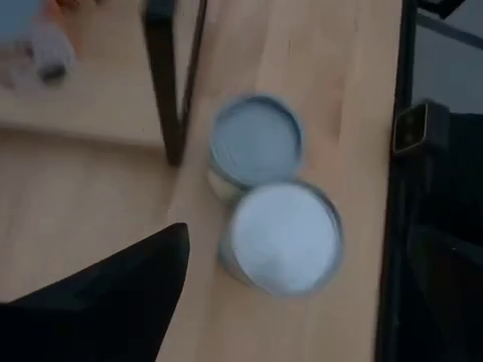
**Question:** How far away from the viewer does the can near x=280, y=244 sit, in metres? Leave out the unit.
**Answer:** 0.189

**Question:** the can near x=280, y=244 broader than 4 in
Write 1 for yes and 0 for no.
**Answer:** 0

